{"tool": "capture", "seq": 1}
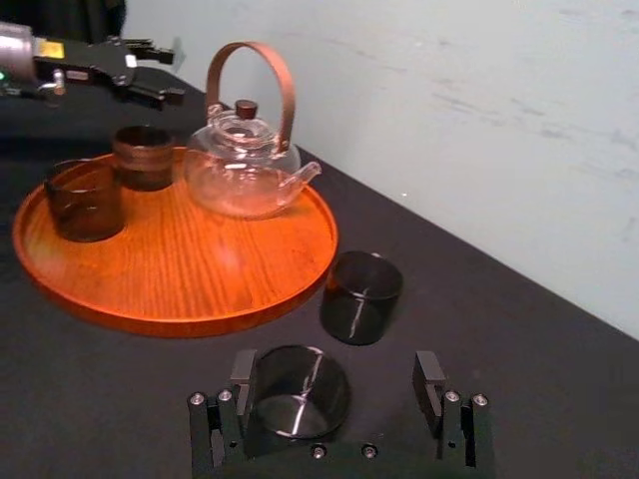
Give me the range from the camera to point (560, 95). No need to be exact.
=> Roughly 16 inches.
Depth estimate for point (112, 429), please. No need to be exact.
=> Somewhere near 10 inches.
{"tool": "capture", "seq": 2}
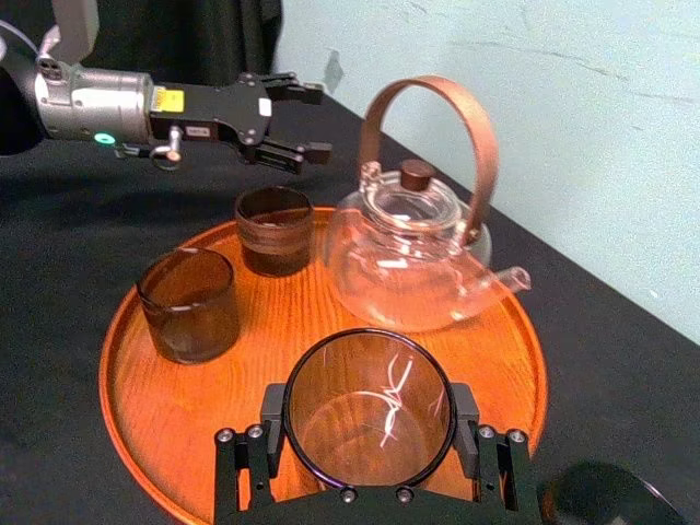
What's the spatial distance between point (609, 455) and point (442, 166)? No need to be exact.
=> I'd say 17 inches.
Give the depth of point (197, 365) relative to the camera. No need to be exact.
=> 12 inches.
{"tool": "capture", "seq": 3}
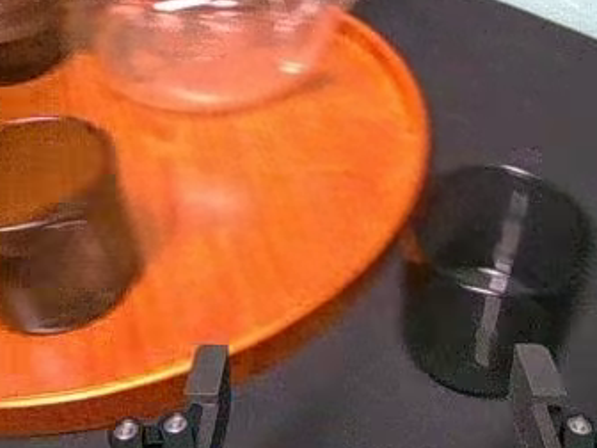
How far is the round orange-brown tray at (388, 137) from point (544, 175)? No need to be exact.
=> Roughly 3 inches in a straight line.
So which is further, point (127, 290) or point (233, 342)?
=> Point (127, 290), I'd say.
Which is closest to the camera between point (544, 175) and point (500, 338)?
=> That would be point (500, 338).
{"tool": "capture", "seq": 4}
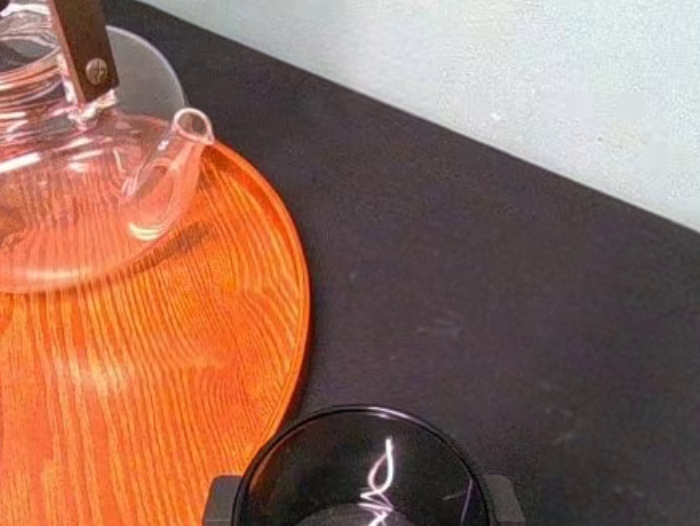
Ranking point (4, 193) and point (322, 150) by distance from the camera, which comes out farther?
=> Point (322, 150) lies farther out.
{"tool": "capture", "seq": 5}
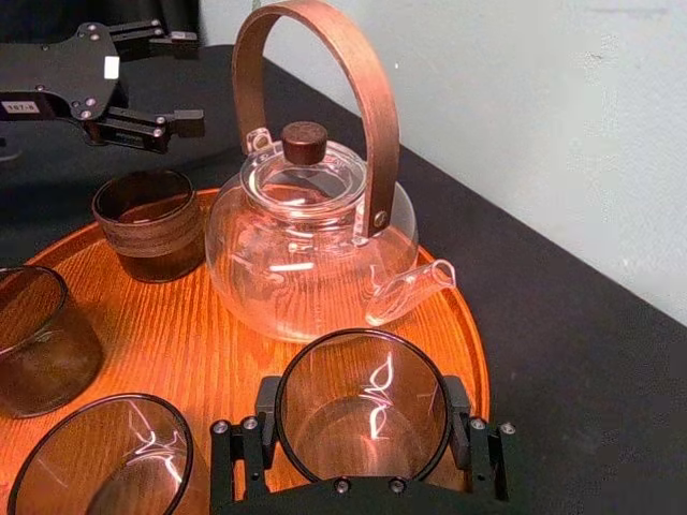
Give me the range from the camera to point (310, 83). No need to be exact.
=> I'd estimate 24 inches.
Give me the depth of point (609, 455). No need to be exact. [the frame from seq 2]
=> 11 inches or so.
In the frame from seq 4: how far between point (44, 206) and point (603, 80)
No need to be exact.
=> Close to 10 inches.
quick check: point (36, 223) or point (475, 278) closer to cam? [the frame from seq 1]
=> Point (36, 223) is the nearer one.
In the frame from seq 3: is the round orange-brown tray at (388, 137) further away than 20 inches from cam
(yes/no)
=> No
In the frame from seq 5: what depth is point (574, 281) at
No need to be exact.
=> 13 inches.
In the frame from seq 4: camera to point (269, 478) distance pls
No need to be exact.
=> I'd estimate 7 inches.
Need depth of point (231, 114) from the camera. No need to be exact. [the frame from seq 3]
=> Around 15 inches.
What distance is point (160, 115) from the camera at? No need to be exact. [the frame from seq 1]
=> I'd estimate 27 inches.
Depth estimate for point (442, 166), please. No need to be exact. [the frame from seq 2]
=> I'd estimate 24 inches.
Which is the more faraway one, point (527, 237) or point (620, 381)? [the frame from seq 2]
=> Point (527, 237) is deeper.
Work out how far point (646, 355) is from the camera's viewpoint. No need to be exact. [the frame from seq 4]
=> Maybe 10 inches.
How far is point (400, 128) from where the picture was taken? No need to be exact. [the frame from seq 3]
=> Point (400, 128) sits about 14 inches away.
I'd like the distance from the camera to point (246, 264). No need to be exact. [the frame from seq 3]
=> Somewhere near 12 inches.
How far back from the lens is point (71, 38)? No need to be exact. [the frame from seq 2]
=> 11 inches or so.
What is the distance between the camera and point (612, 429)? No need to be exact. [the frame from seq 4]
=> I'd say 9 inches.
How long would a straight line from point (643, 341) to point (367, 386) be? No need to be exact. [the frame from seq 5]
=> They're about 8 inches apart.
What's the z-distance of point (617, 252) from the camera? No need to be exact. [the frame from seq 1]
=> It's roughly 17 inches from the lens.
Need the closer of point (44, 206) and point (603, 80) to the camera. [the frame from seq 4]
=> I'd say point (44, 206).
